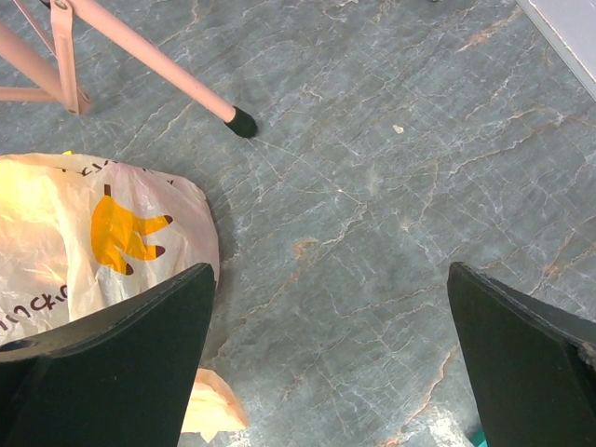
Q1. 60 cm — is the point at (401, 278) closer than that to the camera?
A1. yes

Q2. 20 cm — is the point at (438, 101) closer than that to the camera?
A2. no

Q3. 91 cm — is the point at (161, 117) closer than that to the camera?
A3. yes

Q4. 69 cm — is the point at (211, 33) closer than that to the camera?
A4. yes

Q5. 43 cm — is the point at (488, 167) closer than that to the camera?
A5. yes

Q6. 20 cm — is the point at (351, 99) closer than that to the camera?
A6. no

